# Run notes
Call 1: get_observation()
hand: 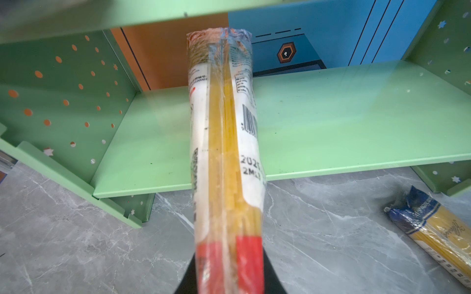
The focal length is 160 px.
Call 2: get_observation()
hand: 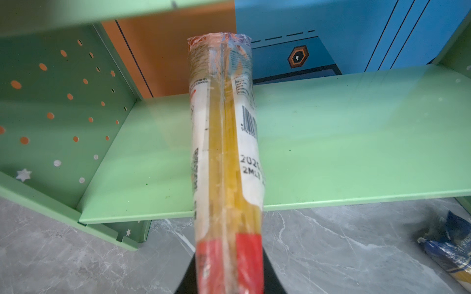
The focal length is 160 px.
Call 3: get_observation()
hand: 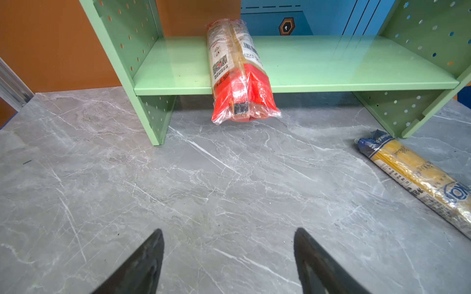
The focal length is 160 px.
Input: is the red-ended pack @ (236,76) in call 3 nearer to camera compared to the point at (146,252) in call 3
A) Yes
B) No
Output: B) No
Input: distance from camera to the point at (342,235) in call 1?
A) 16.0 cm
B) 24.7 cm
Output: B) 24.7 cm
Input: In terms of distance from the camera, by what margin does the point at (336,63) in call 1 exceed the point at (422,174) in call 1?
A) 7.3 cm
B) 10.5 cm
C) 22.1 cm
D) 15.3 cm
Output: D) 15.3 cm
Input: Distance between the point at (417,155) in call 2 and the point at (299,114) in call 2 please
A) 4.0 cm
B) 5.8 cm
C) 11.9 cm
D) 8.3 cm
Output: C) 11.9 cm
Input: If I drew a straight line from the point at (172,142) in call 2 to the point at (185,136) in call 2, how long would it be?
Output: 1.8 cm
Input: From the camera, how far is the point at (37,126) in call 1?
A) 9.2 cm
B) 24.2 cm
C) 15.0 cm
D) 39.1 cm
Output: C) 15.0 cm
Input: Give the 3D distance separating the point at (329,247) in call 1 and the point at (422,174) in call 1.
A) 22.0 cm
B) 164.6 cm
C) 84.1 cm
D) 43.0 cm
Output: A) 22.0 cm
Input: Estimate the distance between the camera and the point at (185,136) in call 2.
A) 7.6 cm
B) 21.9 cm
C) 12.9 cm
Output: B) 21.9 cm
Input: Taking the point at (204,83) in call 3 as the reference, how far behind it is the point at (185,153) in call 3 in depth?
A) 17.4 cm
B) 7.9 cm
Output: B) 7.9 cm
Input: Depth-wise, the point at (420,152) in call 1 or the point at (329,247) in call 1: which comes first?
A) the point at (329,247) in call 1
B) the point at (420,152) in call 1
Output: B) the point at (420,152) in call 1
